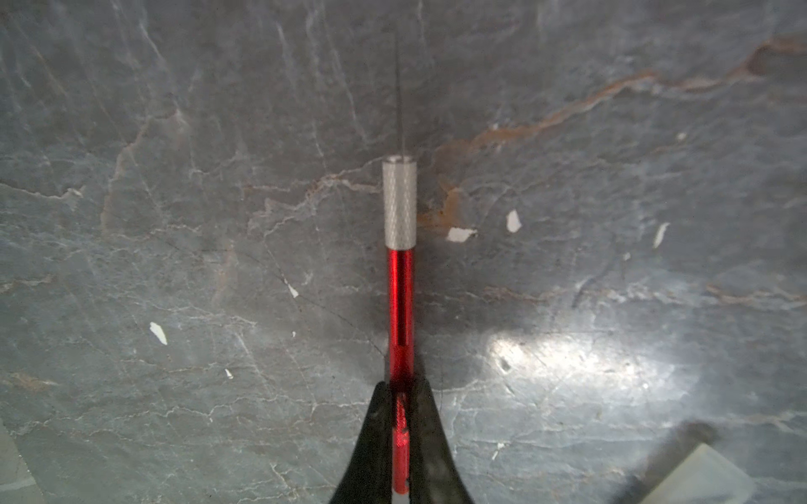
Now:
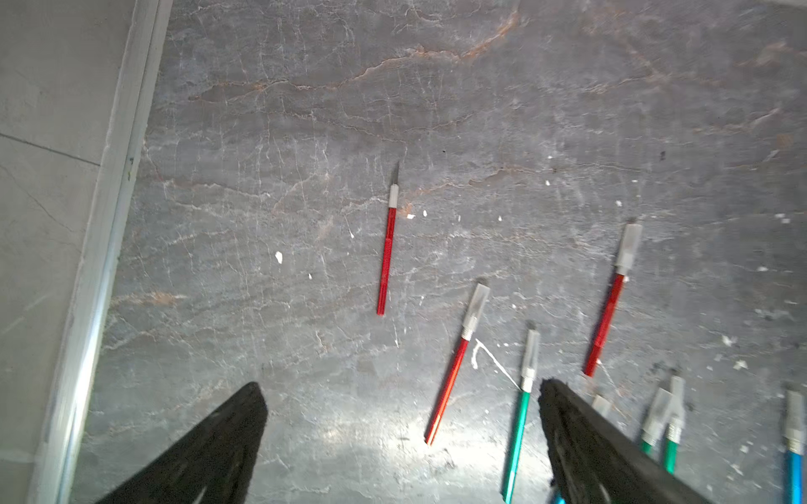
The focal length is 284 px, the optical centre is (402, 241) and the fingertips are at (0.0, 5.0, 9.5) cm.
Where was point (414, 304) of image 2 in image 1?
[476, 456]
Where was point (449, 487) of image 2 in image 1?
out of view
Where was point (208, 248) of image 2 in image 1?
[42, 310]
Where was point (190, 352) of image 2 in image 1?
[103, 455]
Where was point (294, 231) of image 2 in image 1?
[164, 280]
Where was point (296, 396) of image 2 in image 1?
out of view
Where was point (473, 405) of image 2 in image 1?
out of view
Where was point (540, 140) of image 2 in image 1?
out of view
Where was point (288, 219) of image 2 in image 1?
[141, 253]
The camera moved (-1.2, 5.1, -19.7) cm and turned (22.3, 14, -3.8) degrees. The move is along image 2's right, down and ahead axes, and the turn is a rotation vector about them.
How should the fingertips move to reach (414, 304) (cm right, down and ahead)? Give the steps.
In image 1: (476, 456)
Lens distortion: small
Without the rotation = (476, 456) rotated by (-22.3, -14, 3.8) degrees = (398, 709)
Parallax in y = 709 - 304 = 405 px
Pixels from centre = 709 - 241 = 468 px
Depth = (focal length * move down - pixels from centre * move ahead) / parallax = (284 * 5.1 - 468 * (-19.7)) / 405 = (1448.4 - (-9219.6)) / 405 = 10668 / 405 = 26.3 cm
Right of the camera ~ 1.1 cm
Down from the camera ~ 5.5 cm
From the fingertips = (right, down, depth) - fingertips = (1.1, 5.5, 26.3) - (0.0, 5.0, 9.5) = (1.1, 0.5, 16.8) cm
Between the fingers? no
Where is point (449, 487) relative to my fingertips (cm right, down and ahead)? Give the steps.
In image 1: out of view, so can't triangulate
Depth ~ 25.7 cm
Right of the camera ~ 4.2 cm
Down from the camera ~ 21.0 cm
From the fingertips = (right, down, depth) - fingertips = (4.2, 21.0, 25.7) - (0.0, 5.0, 9.5) = (4.2, 16.0, 16.2) cm
Between the fingers? no
